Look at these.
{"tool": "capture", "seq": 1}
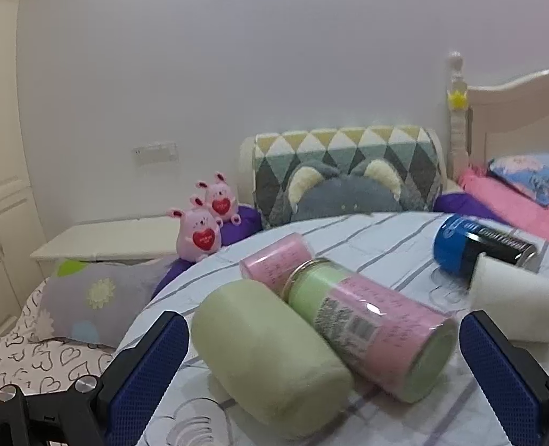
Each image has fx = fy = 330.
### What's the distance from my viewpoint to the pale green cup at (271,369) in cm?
17.4 centimeters

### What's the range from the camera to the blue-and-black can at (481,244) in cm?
28.1 centimeters

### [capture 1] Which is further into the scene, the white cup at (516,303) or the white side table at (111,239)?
the white side table

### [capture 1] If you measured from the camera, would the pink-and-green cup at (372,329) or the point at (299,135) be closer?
the pink-and-green cup at (372,329)

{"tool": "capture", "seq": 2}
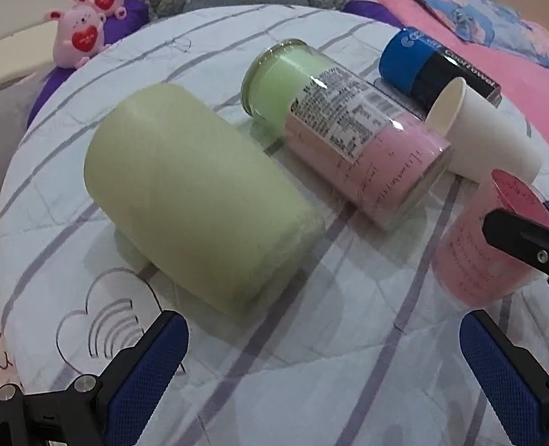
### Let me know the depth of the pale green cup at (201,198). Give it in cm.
12.3 centimeters

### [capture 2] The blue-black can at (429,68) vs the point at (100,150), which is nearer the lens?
the point at (100,150)

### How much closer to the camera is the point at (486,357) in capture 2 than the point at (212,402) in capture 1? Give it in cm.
13.9 centimeters

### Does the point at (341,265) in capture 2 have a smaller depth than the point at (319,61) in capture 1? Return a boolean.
true

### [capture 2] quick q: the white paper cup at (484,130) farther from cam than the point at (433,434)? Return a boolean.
true

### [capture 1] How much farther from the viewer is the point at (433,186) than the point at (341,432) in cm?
85.5 centimeters

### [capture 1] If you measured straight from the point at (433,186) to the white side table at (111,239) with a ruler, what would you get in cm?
131.4 centimeters

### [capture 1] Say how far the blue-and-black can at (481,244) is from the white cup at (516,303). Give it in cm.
9.8 centimeters

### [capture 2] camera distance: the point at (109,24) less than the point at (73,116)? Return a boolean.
false

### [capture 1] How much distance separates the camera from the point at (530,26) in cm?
91.4 centimeters

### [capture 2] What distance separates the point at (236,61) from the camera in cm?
28.9 centimeters

